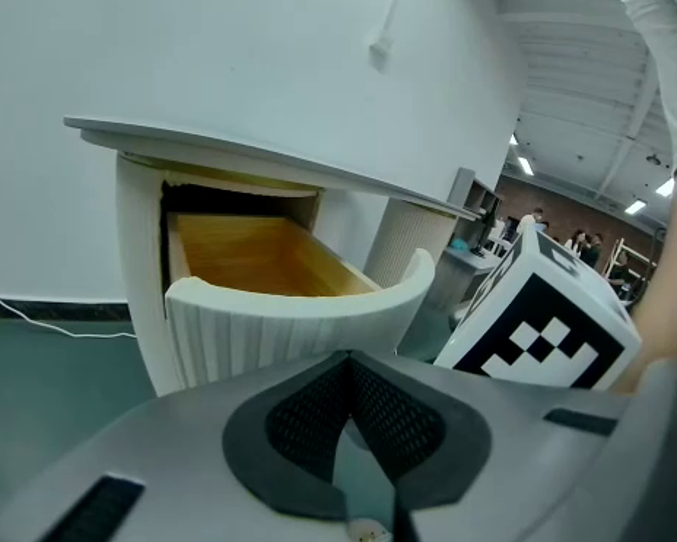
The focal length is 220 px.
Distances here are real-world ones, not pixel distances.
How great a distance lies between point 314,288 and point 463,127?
155.0 cm

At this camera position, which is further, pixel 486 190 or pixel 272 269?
pixel 486 190

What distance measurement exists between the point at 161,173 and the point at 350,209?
0.86m

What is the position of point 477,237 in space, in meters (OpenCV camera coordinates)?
(1.270, -0.283, 1.790)

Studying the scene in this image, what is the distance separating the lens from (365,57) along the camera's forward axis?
655 mm

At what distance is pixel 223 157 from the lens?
15.4 centimetres

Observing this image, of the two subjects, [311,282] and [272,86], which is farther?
[272,86]

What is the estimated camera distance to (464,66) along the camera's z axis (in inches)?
35.76

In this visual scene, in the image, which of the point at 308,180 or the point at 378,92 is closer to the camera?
the point at 308,180

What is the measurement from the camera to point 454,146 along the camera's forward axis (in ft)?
4.04

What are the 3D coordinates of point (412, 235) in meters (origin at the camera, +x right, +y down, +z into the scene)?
(0.269, -0.125, 0.771)

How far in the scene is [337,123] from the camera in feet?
2.53

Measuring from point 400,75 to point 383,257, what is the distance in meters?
0.86

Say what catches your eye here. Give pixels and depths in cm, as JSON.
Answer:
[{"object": "drawer", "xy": [261, 257], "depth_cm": 41.2}]

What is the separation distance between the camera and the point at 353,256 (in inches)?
47.21

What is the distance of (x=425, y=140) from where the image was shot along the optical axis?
1067mm

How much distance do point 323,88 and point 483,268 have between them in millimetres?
1488

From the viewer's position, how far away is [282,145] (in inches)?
28.06
